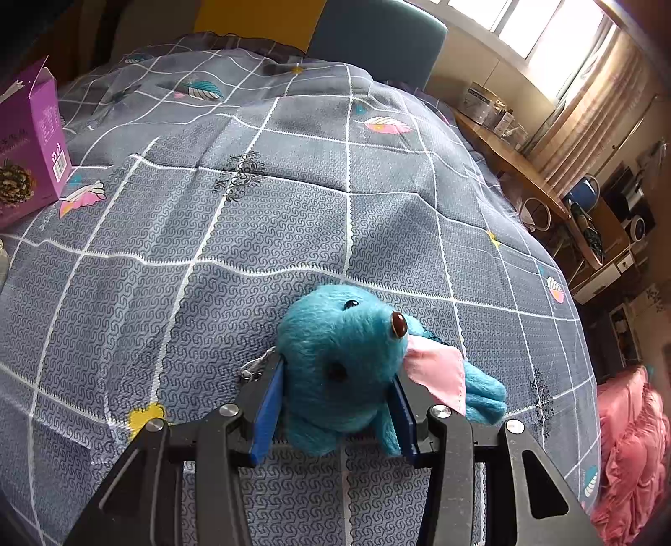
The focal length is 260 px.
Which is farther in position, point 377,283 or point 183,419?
point 377,283

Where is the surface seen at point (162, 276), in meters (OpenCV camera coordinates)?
(-0.110, -0.010, 0.139)

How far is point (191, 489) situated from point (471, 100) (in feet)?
4.214

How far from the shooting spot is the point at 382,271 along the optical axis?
0.643 feet

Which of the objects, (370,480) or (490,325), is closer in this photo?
(370,480)

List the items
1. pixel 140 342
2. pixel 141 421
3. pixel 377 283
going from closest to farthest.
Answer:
1. pixel 141 421
2. pixel 140 342
3. pixel 377 283

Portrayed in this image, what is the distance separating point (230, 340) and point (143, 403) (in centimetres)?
6.5

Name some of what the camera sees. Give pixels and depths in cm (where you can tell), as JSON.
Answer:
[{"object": "purple carton", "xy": [29, 147]}, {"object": "blue plush toy", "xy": [339, 357], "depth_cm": 10.1}, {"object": "grey quilt", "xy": [251, 234], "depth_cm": 17.7}]

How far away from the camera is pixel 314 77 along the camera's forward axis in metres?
0.348

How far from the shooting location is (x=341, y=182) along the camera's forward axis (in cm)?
23.4

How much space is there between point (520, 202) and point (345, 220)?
31.41 inches

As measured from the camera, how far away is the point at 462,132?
66.2 centimetres

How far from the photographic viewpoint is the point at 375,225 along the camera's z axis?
0.217 m

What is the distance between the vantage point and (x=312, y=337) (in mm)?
107

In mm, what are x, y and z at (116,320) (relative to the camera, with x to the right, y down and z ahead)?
(-131, 17, 114)

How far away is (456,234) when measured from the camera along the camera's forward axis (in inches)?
10.12

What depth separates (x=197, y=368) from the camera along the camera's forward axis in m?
0.123

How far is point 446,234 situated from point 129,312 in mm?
286
